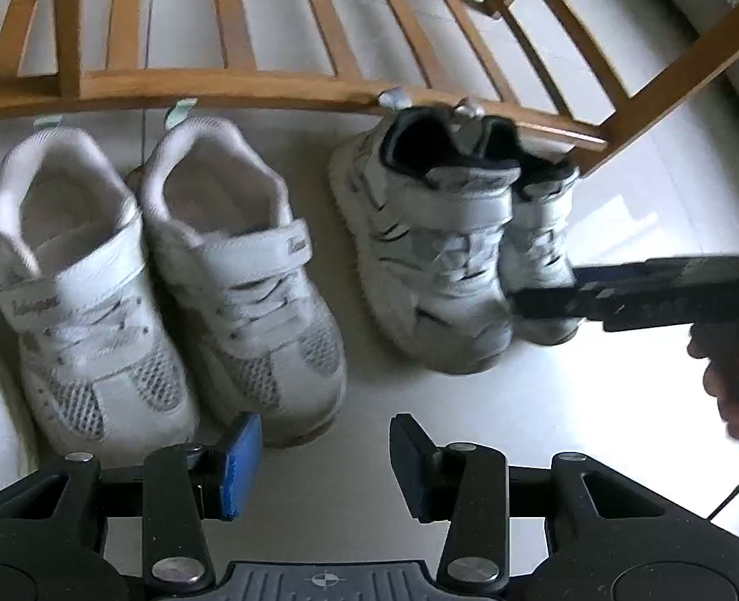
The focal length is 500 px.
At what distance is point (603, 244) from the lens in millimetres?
410

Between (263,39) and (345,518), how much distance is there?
1.056 ft

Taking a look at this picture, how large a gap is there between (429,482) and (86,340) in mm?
135

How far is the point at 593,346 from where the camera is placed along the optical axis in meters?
0.360

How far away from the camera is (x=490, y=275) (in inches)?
10.39

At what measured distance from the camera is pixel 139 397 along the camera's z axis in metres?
0.174

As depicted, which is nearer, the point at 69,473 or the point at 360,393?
the point at 69,473

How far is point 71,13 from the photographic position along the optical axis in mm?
157

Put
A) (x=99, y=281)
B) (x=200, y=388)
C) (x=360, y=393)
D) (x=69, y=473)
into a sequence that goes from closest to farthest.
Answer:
(x=69, y=473)
(x=99, y=281)
(x=200, y=388)
(x=360, y=393)

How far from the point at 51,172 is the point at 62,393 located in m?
0.090

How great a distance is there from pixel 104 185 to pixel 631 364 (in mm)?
388

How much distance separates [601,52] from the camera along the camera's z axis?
388 mm

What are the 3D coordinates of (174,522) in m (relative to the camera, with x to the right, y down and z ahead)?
(-0.030, 0.035, 0.070)

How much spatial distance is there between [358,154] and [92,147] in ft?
0.448

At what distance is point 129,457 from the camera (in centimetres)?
17.0

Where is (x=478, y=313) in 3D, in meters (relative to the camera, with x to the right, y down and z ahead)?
(0.057, 0.007, 0.263)

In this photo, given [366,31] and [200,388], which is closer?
[200,388]

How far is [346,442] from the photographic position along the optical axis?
0.839 feet

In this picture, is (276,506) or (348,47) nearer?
(276,506)

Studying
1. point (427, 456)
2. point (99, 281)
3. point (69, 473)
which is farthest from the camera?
point (99, 281)

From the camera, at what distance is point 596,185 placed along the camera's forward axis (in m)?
0.439

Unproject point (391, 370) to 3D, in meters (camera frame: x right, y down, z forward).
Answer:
(0.012, 0.039, 0.281)

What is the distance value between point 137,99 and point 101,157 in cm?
5.6
